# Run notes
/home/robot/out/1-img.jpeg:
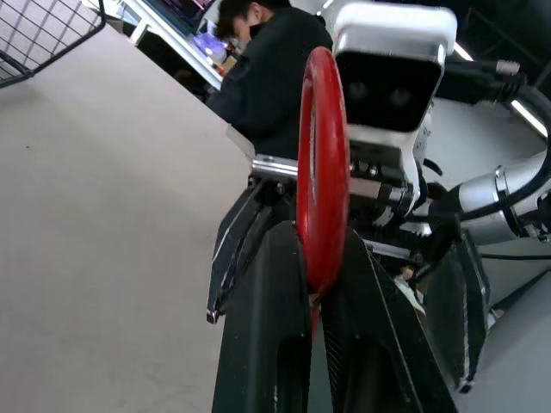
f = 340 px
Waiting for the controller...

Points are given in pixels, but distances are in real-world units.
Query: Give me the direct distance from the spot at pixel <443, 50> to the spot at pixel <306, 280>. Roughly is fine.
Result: 10 centimeters
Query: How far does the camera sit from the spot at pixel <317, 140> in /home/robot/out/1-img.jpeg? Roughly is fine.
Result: 6 centimeters
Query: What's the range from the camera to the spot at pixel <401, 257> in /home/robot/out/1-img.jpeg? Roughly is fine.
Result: 15 centimeters
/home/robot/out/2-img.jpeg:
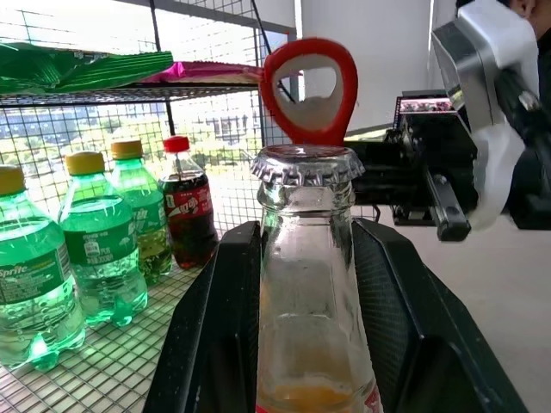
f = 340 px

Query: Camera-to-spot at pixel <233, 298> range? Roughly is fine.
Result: 7 centimeters
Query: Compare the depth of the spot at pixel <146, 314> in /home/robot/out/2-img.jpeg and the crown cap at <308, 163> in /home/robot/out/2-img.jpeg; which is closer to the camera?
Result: The crown cap at <308, 163> in /home/robot/out/2-img.jpeg
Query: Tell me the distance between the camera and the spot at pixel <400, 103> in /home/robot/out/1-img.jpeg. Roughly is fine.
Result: 14 centimeters
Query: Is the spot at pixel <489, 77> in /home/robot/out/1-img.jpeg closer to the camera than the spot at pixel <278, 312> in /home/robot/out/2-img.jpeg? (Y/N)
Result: N
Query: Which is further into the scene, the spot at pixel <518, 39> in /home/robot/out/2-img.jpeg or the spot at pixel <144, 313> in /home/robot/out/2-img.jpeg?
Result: The spot at pixel <144, 313> in /home/robot/out/2-img.jpeg
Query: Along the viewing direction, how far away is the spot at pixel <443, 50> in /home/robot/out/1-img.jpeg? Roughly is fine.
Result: 12 centimeters
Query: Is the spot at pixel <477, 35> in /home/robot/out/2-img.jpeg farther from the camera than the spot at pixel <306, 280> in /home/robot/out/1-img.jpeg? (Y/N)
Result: Y
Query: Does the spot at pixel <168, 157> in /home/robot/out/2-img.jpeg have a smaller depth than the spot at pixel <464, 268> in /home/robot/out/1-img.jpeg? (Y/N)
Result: N
